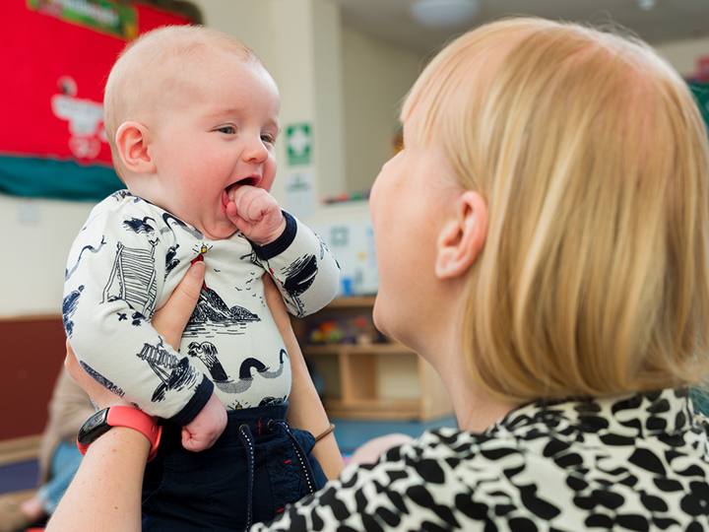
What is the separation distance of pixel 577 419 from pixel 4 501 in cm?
273

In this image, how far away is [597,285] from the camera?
1.94 ft

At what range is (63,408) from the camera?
8.73ft

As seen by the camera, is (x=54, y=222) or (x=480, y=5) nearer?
(x=54, y=222)

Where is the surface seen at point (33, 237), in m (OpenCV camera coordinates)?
(-2.12, -0.19, 4.45)

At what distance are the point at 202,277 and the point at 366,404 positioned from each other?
15.3 ft

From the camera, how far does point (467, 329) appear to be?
67 centimetres

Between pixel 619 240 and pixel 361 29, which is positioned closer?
pixel 619 240

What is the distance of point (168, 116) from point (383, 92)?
6870 mm

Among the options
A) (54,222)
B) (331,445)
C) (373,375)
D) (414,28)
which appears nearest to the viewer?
(331,445)

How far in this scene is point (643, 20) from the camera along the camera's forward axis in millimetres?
6945

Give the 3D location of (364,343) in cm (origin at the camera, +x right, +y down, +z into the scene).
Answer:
(8, 63, 545)

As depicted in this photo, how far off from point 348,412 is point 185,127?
4.73 metres

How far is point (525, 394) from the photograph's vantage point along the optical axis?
65 cm

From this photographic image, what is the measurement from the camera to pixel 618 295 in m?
0.59

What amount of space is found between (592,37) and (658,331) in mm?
297

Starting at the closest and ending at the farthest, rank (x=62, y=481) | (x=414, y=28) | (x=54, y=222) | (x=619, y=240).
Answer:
(x=619, y=240) < (x=62, y=481) < (x=54, y=222) < (x=414, y=28)

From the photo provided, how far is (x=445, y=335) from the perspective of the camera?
2.43 ft

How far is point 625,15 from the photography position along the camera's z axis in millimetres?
6770

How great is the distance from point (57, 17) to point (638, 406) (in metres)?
4.81

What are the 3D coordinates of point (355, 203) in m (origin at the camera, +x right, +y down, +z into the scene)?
(0.01, -0.54, 5.77)

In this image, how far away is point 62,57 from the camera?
4527 millimetres

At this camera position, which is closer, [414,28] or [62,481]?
[62,481]
